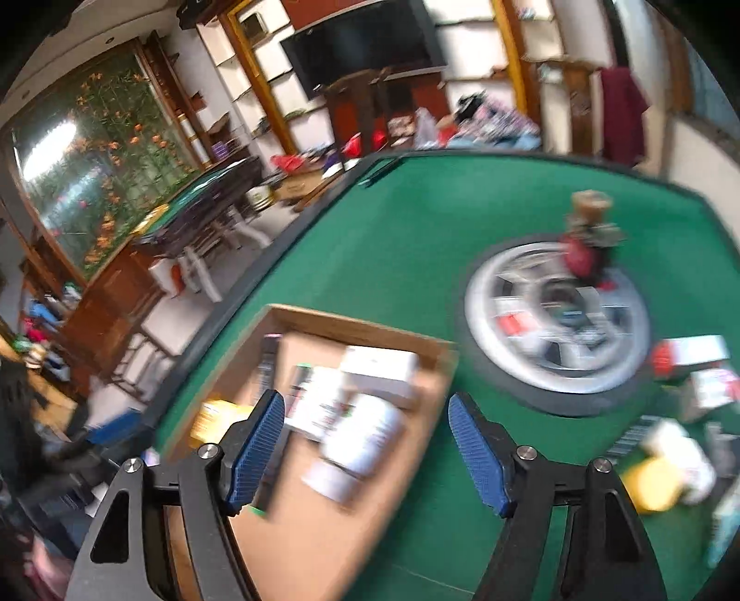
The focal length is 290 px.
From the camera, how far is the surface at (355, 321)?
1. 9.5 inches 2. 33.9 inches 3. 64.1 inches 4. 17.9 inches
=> 1.
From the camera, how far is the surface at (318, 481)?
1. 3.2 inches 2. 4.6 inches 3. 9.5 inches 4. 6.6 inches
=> 4.
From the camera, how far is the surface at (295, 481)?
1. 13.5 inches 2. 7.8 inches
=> 2.
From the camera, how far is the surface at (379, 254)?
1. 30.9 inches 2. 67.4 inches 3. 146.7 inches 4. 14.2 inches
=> 4.
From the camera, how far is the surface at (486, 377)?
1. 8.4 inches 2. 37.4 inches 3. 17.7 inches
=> 1.
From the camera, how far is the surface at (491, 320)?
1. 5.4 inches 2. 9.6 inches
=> 2.
